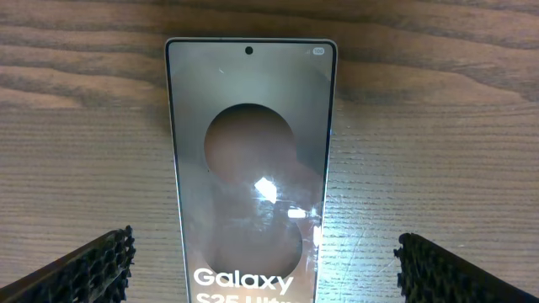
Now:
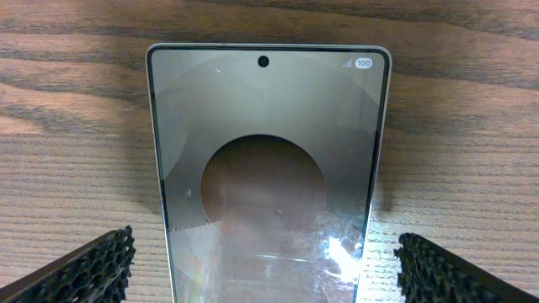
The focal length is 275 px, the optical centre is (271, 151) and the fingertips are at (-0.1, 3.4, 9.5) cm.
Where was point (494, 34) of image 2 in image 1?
[411, 32]
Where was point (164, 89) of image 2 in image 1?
[177, 72]
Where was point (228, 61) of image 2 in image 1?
[224, 51]
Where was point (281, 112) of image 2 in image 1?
[262, 87]
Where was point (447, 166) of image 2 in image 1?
[385, 128]
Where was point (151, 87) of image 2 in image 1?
[168, 71]
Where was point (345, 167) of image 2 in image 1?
[309, 127]
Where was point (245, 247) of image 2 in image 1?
[238, 193]
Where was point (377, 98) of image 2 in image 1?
[329, 77]
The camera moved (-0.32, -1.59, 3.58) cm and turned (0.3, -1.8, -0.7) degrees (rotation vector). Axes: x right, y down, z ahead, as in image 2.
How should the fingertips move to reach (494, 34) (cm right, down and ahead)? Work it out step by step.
In image 1: (411, 32)
Lens distortion: small
With the camera's turn undone = (411, 32) rotated by (-0.3, 1.8, 0.7) degrees = (423, 34)
Parallax in x = 423 - 494 = -71 px
Pixels from centre = 423 - 271 = 152 px
Depth = (focal length * move right - pixels from centre * move ahead) / parallax = (275 * (-0.32) - 152 * 3.58) / (-71) = (-88 - 544.16) / (-71) = -632.16 / (-71) = 8.9 cm
Right of the camera = (x - centre x) * depth / focal length = (494 - 271) * 8.9 / 275 = 7.2 cm
Down from the camera = (y - centre y) * depth / focal length = (34 - 151) * 8.9 / 275 = -3.8 cm
From the fingertips = (right, down, depth) - fingertips = (7.2, -3.8, 8.9) - (-0.1, 3.4, 9.5) = (7.3, -7.2, -0.6) cm
Between the fingers? no
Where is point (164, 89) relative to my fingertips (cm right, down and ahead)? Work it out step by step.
In image 1: (177, 72)
Lens distortion: small
With the camera's turn undone = (177, 72) rotated by (-0.3, 1.8, 0.7) degrees = (188, 73)
Parallax in x = 188 - 164 = 24 px
Pixels from centre = 188 - 271 = -83 px
Depth = (focal length * move right - pixels from centre * move ahead) / parallax = (275 * (-0.32) - (-83) * 3.58) / 24 = (-88 - (-297.14)) / 24 = 209.14 / 24 = 8.7 cm
Right of the camera = (x - centre x) * depth / focal length = (164 - 271) * 8.7 / 275 = -3.4 cm
Down from the camera = (y - centre y) * depth / focal length = (89 - 151) * 8.7 / 275 = -2.0 cm
From the fingertips = (right, down, depth) - fingertips = (-3.4, -2.0, 8.7) - (-0.1, 3.4, 9.5) = (-3.3, -5.4, -0.8) cm
Between the fingers? no
